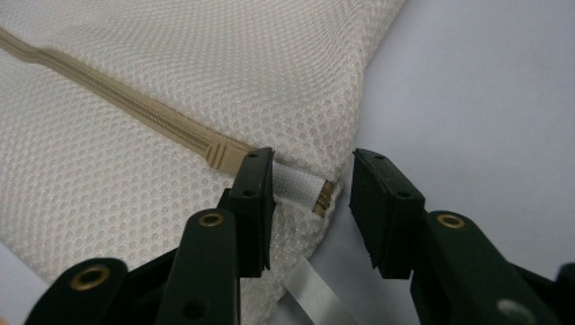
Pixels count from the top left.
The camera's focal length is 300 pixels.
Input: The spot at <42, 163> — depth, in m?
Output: The spot at <42, 163> is at a depth of 0.118 metres.
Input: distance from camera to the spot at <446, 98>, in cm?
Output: The spot at <446, 98> sits 12.9 centimetres from the camera.
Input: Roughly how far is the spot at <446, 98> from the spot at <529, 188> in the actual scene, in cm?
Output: Taking depth into account, the spot at <446, 98> and the spot at <529, 188> are 4.8 centimetres apart.
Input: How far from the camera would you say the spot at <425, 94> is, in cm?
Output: From where the picture was taken, the spot at <425, 94> is about 13.2 centimetres away.
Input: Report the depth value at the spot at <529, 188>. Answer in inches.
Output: Measured from the camera, the spot at <529, 188> is 4.3 inches away.
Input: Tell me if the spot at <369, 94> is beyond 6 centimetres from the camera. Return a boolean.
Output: true
